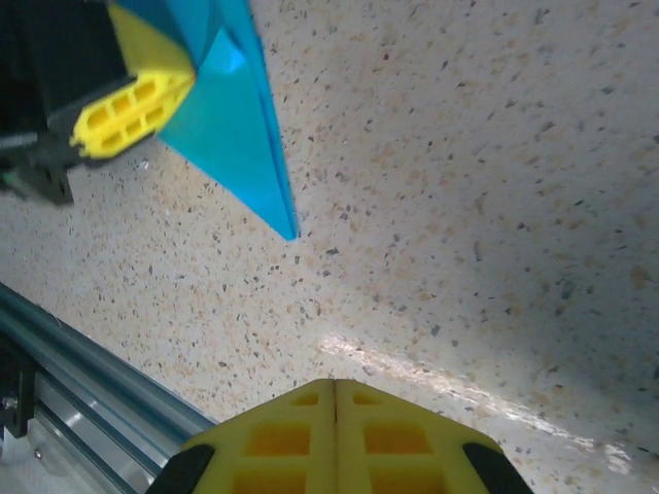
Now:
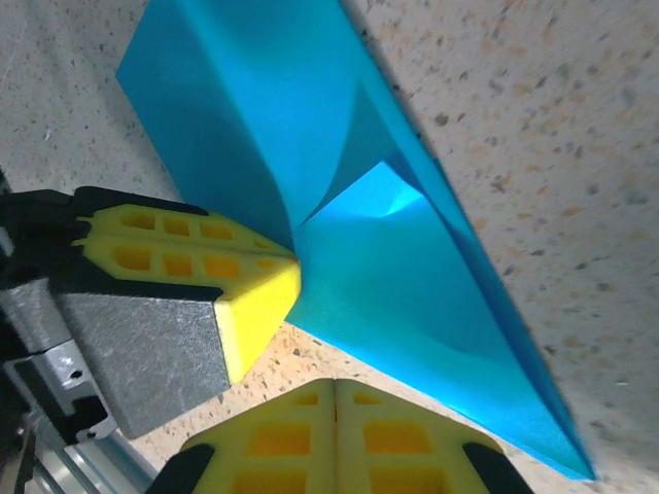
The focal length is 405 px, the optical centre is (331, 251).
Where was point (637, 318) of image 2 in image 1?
[345, 98]
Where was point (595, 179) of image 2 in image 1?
[314, 26]
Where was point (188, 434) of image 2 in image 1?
[134, 311]
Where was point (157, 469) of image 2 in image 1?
[116, 354]
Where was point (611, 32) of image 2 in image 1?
out of view
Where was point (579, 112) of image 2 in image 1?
out of view
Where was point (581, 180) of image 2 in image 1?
[308, 30]
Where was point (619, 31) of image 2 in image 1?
out of view
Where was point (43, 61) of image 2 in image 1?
hidden
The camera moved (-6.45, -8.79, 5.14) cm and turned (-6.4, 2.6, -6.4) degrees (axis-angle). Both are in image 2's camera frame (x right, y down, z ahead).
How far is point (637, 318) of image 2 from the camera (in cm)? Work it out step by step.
In image 1: (345, 98)
Lens distortion: small
With the camera's turn undone = (345, 98) rotated by (6.4, -2.6, 6.4) degrees = (347, 46)
Parallax in x = 347 - 637 = -290 px
Pixels from centre = 347 - 331 = 16 px
Depth = (focal length · move right - pixels from centre · move ahead) / parallax = (405 · (-6.45) - 16 · 5.14) / (-290) = (-2612.25 - 82.24) / (-290) = -2694.49 / (-290) = 9.3 cm
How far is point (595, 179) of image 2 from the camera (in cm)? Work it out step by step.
In image 1: (314, 26)
Lens distortion: small
With the camera's turn undone = (314, 26) rotated by (6.4, -2.6, 6.4) degrees = (323, -39)
Parallax in x = 323 - 595 = -272 px
Pixels from centre = 323 - 331 = -8 px
Depth = (focal length · move right - pixels from centre · move ahead) / parallax = (405 · (-6.45) - (-8) · 5.14) / (-272) = (-2612.25 - (-41.12)) / (-272) = -2571.13 / (-272) = 9.5 cm
